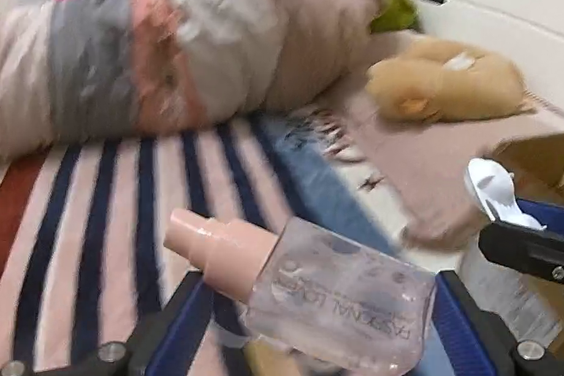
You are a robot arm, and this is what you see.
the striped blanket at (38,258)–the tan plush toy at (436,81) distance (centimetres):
60.6
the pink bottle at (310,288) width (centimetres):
3.6
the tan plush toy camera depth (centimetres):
55.9
